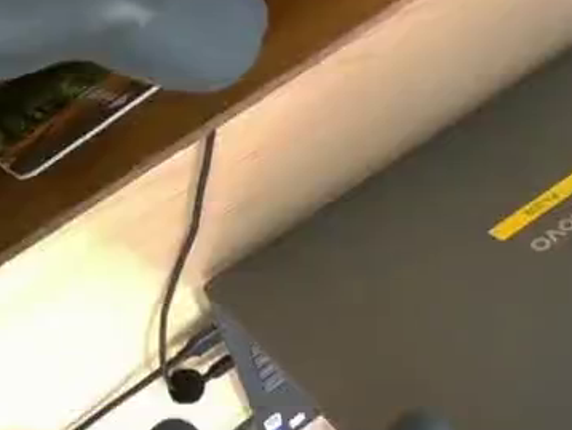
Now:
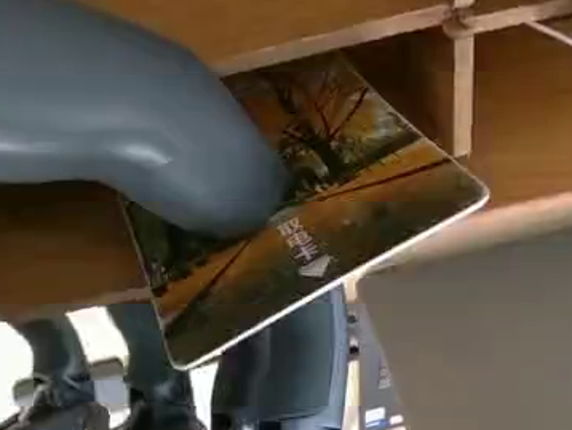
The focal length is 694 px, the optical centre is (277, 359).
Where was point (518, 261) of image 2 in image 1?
[332, 223]
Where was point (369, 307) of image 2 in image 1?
[229, 307]
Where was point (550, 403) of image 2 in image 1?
[398, 313]
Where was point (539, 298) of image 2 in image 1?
[359, 243]
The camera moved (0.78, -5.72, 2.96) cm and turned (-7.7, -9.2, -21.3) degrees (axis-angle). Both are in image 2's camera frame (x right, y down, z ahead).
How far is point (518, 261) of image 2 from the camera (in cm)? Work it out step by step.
Match in image 1: (332, 223)
Lens distortion: small
With the camera's turn undone = (332, 223) rotated by (7.7, 9.2, 21.3) degrees = (515, 172)
Parallax in y = 172 - 261 = -89 px
Pixels from centre = 172 - 359 = -187 px
Depth = (focal length * move down - pixels from centre * move ahead) / parallax = (694 * (-5.72) - (-187) * 2.96) / (-89) = (-3969.68 - (-553.52)) / (-89) = -3416.16 / (-89) = 38.4 cm
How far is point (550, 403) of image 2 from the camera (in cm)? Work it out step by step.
Match in image 1: (398, 313)
Lens distortion: small
With the camera's turn undone = (398, 313) rotated by (7.7, 9.2, 21.3) degrees = (544, 287)
Parallax in y = 287 - 403 = -116 px
Pixels from centre = 287 - 359 = -72 px
Depth = (focal length * move down - pixels from centre * move ahead) / parallax = (694 * (-5.72) - (-72) * 2.96) / (-116) = (-3969.68 - (-213.12)) / (-116) = -3756.56 / (-116) = 32.4 cm
